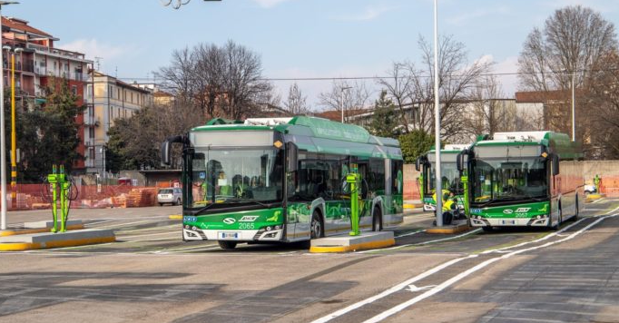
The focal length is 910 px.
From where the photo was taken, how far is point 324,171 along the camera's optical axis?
23.3 m

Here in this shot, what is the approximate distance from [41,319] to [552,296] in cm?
670

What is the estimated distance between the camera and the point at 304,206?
71.7 feet

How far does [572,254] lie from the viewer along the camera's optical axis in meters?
19.4

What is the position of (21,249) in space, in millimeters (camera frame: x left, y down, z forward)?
(7424, 2256, 23569)

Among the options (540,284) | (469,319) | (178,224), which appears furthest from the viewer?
(178,224)

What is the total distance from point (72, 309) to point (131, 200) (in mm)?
55775

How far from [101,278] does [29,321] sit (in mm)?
4906

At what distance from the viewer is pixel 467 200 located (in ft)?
97.6

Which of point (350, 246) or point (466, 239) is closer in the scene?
point (350, 246)

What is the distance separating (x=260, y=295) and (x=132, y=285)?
8.49ft

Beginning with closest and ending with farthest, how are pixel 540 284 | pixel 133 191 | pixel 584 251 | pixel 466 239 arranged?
pixel 540 284
pixel 584 251
pixel 466 239
pixel 133 191

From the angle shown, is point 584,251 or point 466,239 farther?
point 466,239

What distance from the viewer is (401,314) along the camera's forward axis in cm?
1109

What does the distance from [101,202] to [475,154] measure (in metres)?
41.5

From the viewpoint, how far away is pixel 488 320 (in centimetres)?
1040

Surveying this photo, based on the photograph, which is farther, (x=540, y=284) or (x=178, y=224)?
(x=178, y=224)

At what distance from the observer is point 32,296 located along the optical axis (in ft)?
43.9

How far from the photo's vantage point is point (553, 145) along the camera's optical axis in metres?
30.3

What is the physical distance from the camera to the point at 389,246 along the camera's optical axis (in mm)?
23231

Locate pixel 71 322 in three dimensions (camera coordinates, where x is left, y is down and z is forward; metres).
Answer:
(2.83, 1.92, 10.88)

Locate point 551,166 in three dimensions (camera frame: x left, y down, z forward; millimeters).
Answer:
(-7529, 155, 28461)

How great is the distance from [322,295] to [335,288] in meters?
0.82
